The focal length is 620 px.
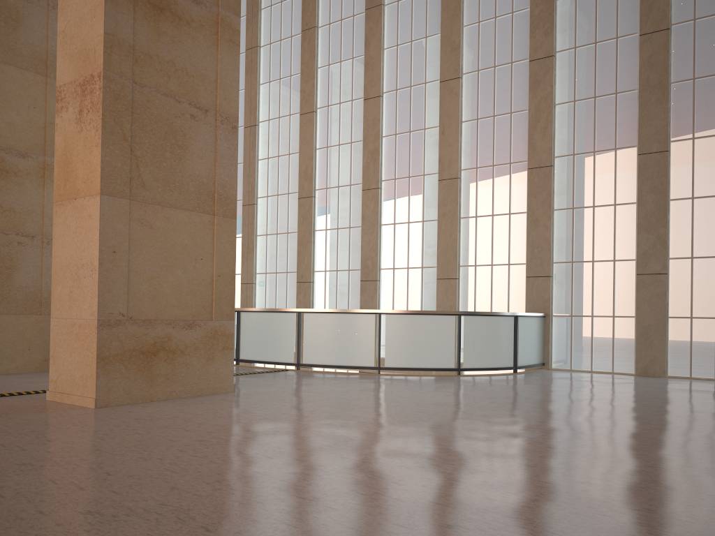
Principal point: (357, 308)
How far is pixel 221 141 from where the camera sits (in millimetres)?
12275

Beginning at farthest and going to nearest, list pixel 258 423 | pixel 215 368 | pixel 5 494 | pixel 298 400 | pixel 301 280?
pixel 301 280 → pixel 215 368 → pixel 298 400 → pixel 258 423 → pixel 5 494

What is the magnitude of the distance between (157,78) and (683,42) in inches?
582

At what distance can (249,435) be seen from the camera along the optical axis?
8.06 meters

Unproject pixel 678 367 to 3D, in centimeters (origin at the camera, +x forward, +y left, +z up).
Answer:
(1744, -905, -166)

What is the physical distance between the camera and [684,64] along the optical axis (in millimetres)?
17509

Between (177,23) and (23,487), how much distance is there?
29.7ft

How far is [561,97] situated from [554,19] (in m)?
2.51

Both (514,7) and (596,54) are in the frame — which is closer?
(596,54)

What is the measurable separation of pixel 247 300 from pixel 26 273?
1221 centimetres

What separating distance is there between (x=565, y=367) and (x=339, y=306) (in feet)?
29.9

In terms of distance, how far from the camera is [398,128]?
2309cm

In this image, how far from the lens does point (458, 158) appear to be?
21.4 meters

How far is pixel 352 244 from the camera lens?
24.2 metres

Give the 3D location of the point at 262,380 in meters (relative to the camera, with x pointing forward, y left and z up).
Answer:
(14.79, 2.26, -1.73)

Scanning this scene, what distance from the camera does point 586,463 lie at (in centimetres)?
686

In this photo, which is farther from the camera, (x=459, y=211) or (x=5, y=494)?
(x=459, y=211)

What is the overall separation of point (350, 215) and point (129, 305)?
14562 mm

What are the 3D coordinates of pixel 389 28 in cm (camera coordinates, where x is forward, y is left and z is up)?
(2342, -120, 1063)

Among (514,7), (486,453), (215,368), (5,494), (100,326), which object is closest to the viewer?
(5,494)

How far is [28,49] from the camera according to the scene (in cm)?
1570

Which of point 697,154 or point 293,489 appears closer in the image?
point 293,489

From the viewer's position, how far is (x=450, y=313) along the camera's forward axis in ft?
55.1
